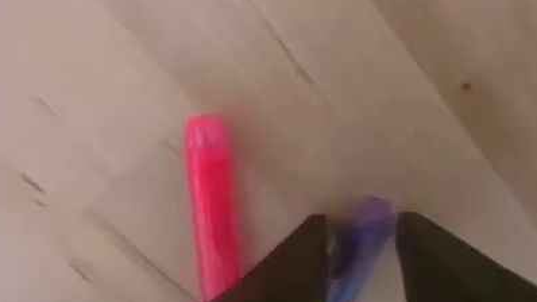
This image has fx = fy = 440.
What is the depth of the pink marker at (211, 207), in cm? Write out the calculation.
Actual span ≈ 1.0 cm
Endpoints: (192, 210), (234, 205)
Span in pixels = √((234 - 192)² + (210 - 205)²) = 42 px
Depth = focal length × actual span / span in pixels = 440 × 1.0 / 42 = 10.5 cm
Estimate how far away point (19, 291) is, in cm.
12.9
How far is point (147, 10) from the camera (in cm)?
9.6
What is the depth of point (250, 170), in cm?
10.8
